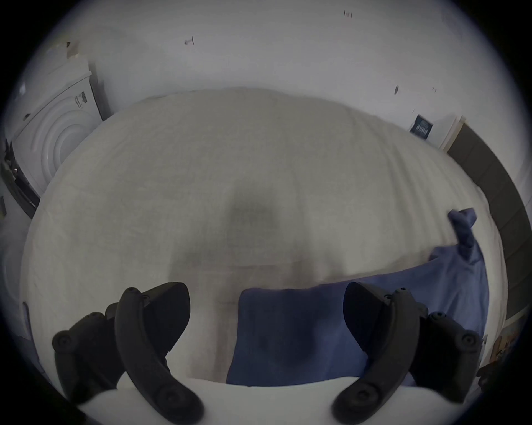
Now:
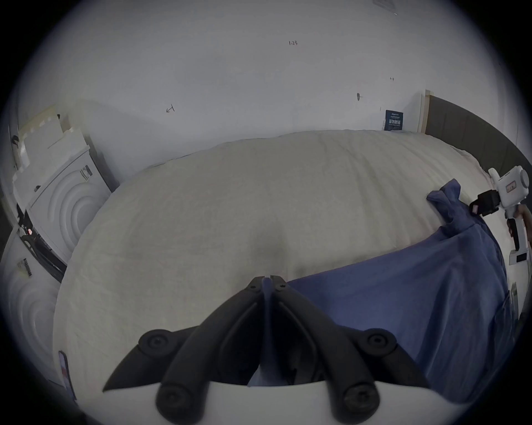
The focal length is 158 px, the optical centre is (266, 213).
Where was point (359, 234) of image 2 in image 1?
[390, 226]
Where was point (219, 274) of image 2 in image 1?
[196, 235]
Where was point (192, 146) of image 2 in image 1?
[202, 84]
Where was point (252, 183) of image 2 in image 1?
[266, 129]
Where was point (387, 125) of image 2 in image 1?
[414, 129]
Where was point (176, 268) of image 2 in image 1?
[141, 213]
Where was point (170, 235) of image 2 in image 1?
[146, 169]
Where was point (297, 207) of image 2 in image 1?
[321, 169]
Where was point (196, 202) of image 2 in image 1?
[189, 135]
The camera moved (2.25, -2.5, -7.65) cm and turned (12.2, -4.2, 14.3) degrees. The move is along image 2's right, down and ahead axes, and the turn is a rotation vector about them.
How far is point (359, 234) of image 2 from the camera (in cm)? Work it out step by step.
Match in image 1: (390, 226)
Lens distortion: too large to triangulate
Estimated depth ≈ 22.1 cm
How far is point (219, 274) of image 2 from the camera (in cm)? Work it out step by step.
Match in image 1: (196, 235)
Lens distortion: too large to triangulate
Estimated depth ≈ 21.1 cm
